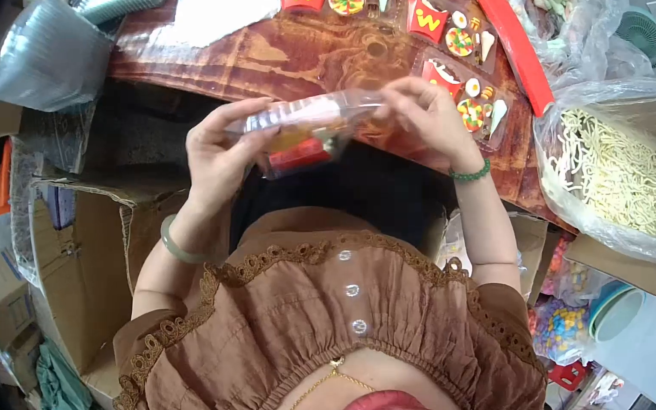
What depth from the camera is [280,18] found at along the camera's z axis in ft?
1.087

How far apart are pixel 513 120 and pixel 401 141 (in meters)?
0.260

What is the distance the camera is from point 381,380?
0.158m

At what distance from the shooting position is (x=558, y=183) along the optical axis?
43.1cm

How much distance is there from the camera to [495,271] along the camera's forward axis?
310mm

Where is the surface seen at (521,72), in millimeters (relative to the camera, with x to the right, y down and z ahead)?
(377, -268, 366)

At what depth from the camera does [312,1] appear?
315mm

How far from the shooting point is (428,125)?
0.868ft

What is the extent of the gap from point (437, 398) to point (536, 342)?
4.930 ft

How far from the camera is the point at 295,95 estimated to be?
364mm

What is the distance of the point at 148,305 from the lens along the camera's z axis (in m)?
0.246

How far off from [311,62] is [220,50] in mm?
150

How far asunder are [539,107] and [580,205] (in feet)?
0.770

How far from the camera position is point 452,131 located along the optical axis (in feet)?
0.857

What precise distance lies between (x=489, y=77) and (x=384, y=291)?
1.477 ft

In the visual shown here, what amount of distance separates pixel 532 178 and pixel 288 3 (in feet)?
1.883

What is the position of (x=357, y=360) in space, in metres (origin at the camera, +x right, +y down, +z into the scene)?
(0.018, 0.116, 0.170)

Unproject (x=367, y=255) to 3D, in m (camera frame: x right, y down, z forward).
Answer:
(0.034, 0.045, 0.229)
